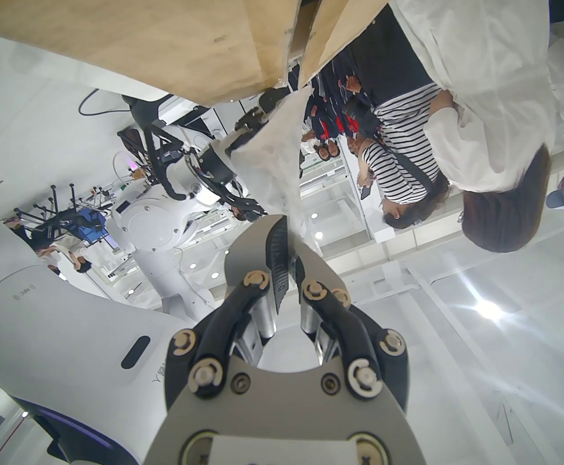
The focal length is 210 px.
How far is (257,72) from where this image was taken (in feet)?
0.687

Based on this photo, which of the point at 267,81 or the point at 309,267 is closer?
the point at 309,267

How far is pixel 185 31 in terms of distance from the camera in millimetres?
105

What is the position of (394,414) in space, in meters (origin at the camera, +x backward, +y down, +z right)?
(-0.051, 0.047, 0.029)

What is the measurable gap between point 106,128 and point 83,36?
2.741m

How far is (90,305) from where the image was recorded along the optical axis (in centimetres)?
41.7

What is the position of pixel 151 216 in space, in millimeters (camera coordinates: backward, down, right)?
(-269, -20, -165)

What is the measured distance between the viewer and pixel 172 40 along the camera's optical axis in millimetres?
110

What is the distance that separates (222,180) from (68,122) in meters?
2.237

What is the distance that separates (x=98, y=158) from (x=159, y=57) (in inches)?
138.51

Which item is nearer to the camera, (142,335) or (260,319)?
(260,319)

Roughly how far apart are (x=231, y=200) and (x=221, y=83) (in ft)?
0.453

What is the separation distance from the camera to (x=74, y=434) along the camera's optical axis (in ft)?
0.972

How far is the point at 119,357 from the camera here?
0.370 metres

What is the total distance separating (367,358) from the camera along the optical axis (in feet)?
0.206

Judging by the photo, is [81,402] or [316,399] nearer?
[316,399]

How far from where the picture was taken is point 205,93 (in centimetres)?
22.7

